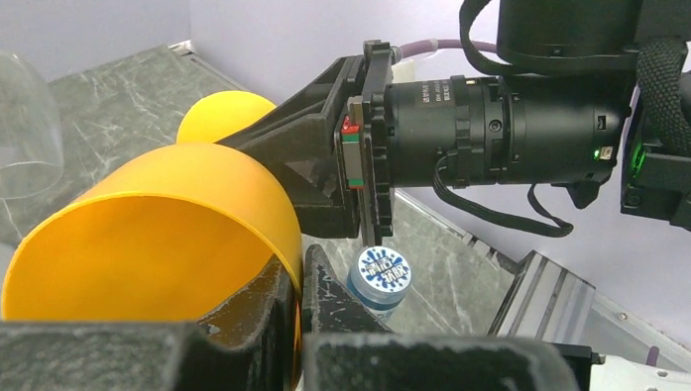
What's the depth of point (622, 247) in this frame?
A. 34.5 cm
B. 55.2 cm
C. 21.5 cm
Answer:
B
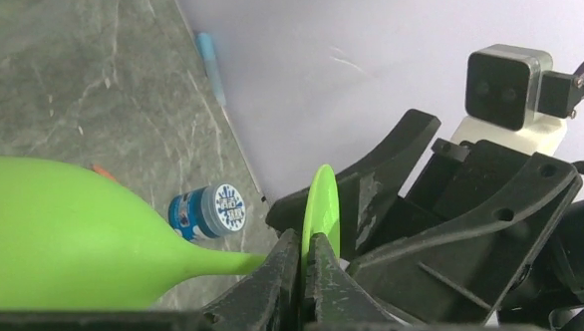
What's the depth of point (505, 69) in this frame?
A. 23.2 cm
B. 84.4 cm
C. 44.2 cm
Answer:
A
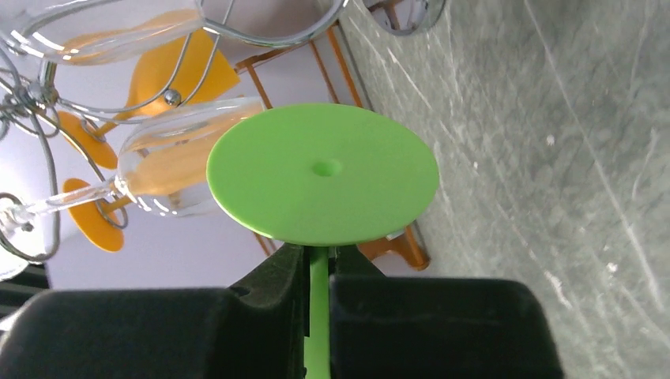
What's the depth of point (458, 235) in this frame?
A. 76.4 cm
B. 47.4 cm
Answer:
B
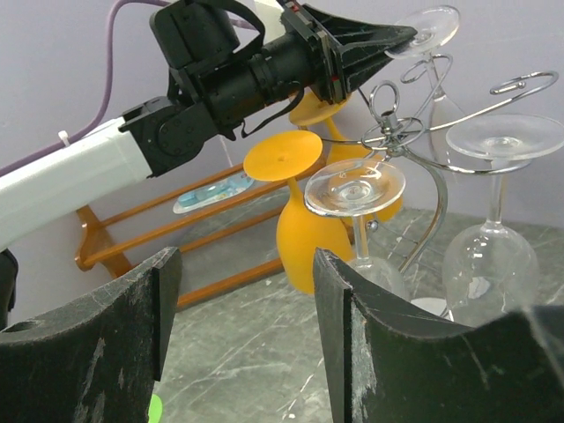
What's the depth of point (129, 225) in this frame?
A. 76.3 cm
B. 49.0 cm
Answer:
A
